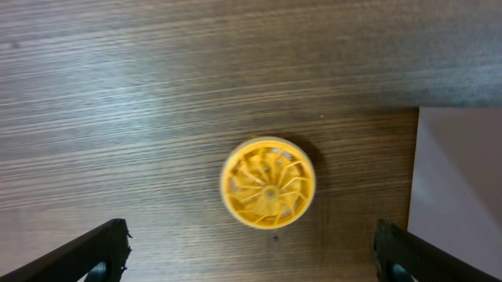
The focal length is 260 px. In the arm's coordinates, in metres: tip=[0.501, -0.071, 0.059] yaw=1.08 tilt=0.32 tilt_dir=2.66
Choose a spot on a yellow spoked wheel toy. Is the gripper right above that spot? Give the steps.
Yellow spoked wheel toy: pixel (267, 180)
Spot straight below the gripper: (249, 192)
Offset right in the picture ~ 0.010 m
Offset up in the picture ~ 0.007 m
Picture right, in the arm's axes = (cos(yaw), sin(yaw)) = (cos(1.08), sin(1.08)) = (0.471, 0.882)
Picture up, in the arm's axes = (-sin(yaw), cos(yaw)) = (-0.882, 0.471)
Move = offset right * picture right + offset up * picture up = 0.010 * (0.471, 0.882) + 0.007 * (-0.882, 0.471) = (-0.001, 0.012) m
Goal = tip + move = (0.501, -0.071) + (-0.001, 0.012) = (0.500, -0.059) m
Distance to move = sqrt((-0.001)**2 + 0.012**2) = 0.012 m
Lined up (within 0.02 m)? 0.012 < 0.02, so yes
